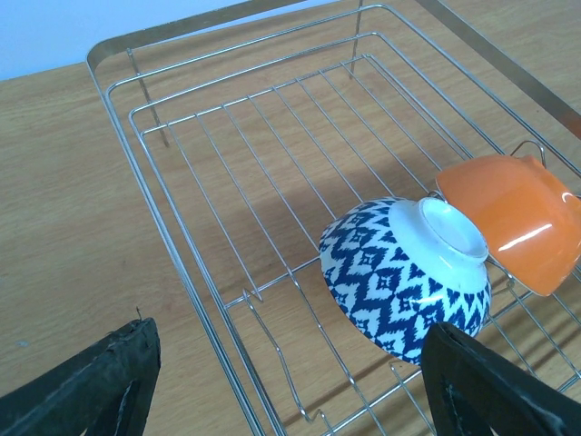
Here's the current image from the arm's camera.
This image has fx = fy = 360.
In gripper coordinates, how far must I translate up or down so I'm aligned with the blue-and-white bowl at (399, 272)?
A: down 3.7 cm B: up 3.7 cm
A
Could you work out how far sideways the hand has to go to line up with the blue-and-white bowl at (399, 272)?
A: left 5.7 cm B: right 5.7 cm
B
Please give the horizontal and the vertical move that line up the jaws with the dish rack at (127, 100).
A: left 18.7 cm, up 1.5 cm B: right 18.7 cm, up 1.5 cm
A
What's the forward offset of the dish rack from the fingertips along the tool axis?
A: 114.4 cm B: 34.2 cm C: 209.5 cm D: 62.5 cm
B
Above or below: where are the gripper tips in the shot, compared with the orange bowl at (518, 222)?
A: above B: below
B
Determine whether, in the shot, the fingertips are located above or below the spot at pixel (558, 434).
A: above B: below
A
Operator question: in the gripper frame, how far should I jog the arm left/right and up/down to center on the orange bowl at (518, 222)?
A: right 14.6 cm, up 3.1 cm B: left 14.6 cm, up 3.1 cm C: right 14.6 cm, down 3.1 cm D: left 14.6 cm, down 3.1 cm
C
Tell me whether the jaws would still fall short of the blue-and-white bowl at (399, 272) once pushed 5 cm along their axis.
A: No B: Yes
B
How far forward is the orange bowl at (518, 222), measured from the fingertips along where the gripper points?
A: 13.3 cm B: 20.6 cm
A
